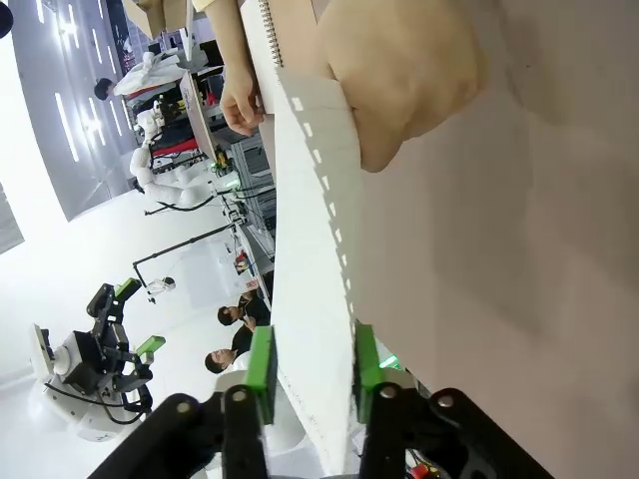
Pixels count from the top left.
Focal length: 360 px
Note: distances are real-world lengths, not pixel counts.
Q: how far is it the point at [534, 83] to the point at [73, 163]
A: It comes to 470.3 centimetres.
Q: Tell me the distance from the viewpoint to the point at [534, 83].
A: 15.5 centimetres from the camera.
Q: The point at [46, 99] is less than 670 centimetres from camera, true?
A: Yes
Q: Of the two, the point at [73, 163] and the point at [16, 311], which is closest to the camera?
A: The point at [16, 311] is in front.
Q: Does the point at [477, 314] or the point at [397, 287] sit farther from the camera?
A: The farther one is the point at [397, 287].
